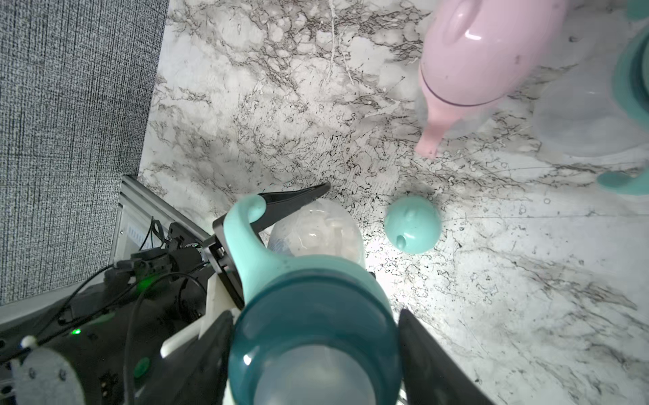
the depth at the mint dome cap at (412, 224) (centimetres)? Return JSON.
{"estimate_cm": 25.9}
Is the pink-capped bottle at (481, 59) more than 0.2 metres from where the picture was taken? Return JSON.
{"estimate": false}
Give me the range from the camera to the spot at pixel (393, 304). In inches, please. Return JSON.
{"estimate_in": 12.5}
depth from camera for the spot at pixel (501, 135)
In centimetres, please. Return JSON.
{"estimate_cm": 25.9}
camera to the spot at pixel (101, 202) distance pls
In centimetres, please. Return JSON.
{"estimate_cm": 57.3}
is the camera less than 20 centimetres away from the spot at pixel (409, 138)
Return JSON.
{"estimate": false}
